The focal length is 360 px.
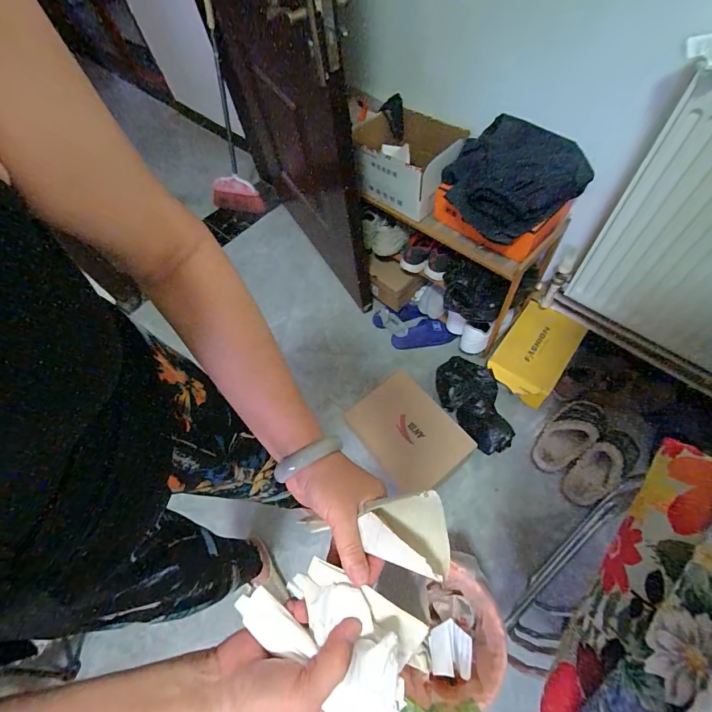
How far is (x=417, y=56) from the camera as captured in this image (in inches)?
42.71

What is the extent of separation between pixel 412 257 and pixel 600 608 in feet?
3.347

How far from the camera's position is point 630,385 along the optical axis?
1092 mm

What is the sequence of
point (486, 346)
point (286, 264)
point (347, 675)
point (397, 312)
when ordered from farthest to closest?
point (286, 264), point (397, 312), point (486, 346), point (347, 675)

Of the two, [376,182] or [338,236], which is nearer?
[376,182]

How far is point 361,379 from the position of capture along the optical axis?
1.339 m

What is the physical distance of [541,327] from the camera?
1218 mm

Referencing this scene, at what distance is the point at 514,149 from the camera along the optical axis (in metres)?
0.937

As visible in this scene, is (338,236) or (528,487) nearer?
(528,487)

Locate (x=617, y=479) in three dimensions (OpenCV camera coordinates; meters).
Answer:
(0.747, 0.352, 1.033)

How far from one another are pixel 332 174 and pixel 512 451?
1.101 meters

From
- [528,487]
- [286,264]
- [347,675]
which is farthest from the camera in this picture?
[286,264]

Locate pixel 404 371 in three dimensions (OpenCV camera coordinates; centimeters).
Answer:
(17.6, 5.7, 130.9)

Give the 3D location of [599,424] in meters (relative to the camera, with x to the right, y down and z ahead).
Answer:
(0.740, 0.208, 1.097)

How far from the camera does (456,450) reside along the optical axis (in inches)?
41.52

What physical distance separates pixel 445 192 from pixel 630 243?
0.481 metres

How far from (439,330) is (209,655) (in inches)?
46.73

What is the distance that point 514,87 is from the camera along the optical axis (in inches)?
41.10

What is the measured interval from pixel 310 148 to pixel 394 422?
0.943 meters

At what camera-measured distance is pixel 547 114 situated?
1.113 meters

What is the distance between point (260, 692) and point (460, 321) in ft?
3.836

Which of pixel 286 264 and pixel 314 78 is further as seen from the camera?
pixel 286 264

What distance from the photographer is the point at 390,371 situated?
1.325 m
